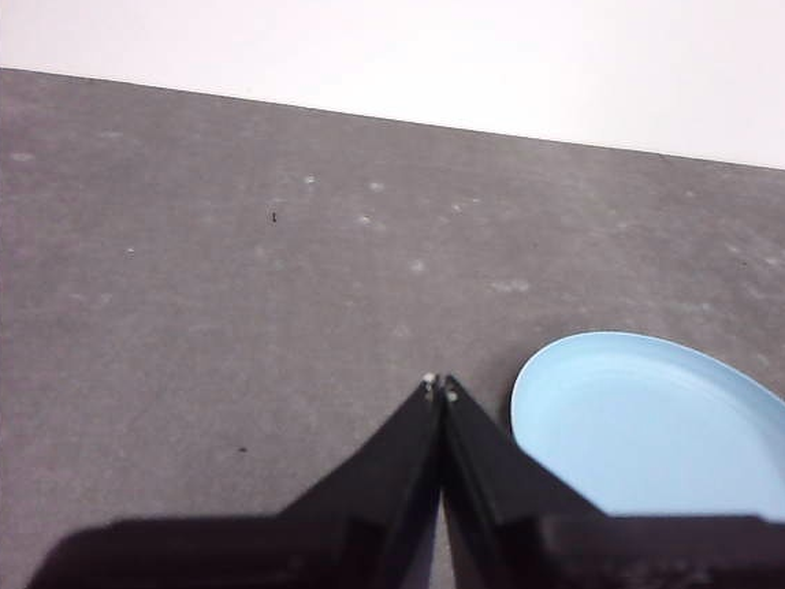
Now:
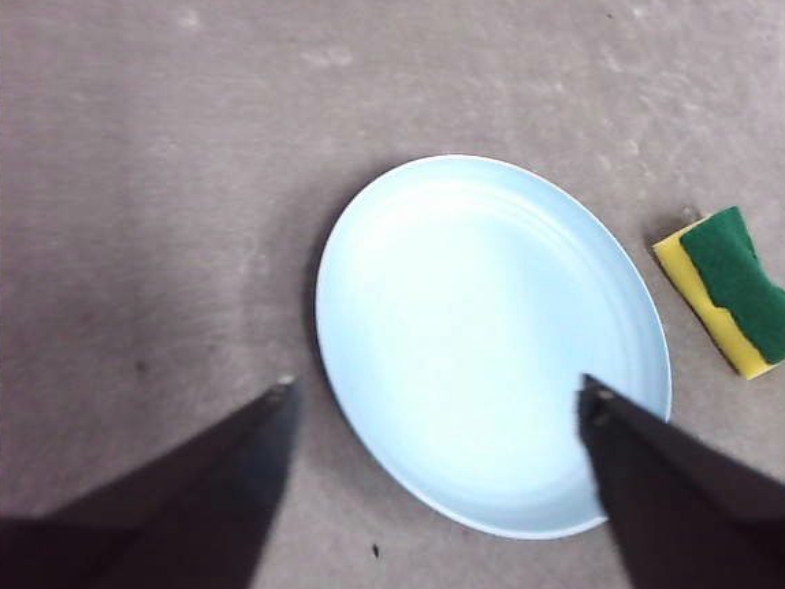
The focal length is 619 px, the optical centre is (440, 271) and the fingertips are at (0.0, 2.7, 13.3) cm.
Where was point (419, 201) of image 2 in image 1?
[586, 368]
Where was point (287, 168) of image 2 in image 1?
[485, 347]
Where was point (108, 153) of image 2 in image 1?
[366, 333]
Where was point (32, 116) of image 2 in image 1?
[321, 312]
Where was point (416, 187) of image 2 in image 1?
[583, 358]
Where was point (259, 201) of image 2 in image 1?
[465, 365]
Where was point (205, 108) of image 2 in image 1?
[428, 311]
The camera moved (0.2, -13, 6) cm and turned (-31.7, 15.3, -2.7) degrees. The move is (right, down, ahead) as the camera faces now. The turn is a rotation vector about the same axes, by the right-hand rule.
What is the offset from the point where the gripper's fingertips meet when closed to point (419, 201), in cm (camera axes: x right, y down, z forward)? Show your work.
In image 1: (586, 368)
Lens distortion: small
Without the rotation = (586, 368) rotated by (31.7, -15.3, 2.7) degrees = (422, 14)
Disparity in y = 14 - 201 = -187 px
Pixels from centre = 14 - 271 = -257 px
Depth = (focal length * move down - pixels from centre * move ahead) / disparity = (619 * (-13) - (-257) * 6) / (-187) = (-8047 - (-1542)) / (-187) = -6505 / (-187) = 34.8 cm
Right of the camera = (x - centre x) * depth / focal length = (419 - 440) * 34.8 / 619 = -1.2 cm
Down from the camera = (y - centre y) * depth / focal length = (201 - 271) * 34.8 / 619 = -3.9 cm
From the fingertips = (right, down, depth) - fingertips = (-1.2, -3.9, 34.8) - (0.0, 2.7, 13.3) = (-1.2, -6.6, 21.5) cm
If I closed now, would that point be between the fingertips? no
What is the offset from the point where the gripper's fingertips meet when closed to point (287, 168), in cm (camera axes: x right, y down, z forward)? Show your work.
In image 1: (485, 347)
Lens distortion: small
Without the rotation = (485, 347) rotated by (31.7, -15.3, 2.7) degrees = (315, -20)
Disparity in y = -20 - 168 = -188 px
Pixels from centre = -20 - 271 = -291 px
Depth = (focal length * move down - pixels from centre * move ahead) / disparity = (619 * (-13) - (-291) * 6) / (-188) = (-8047 - (-1746)) / (-188) = -6301 / (-188) = 33.5 cm
Right of the camera = (x - centre x) * depth / focal length = (287 - 440) * 33.5 / 619 = -8.3 cm
Down from the camera = (y - centre y) * depth / focal length = (168 - 271) * 33.5 / 619 = -5.6 cm
From the fingertips = (right, down, depth) - fingertips = (-8.3, -5.6, 33.5) - (0.0, 2.7, 13.3) = (-8.3, -8.3, 20.2) cm
If I closed now, would that point be between the fingertips? no
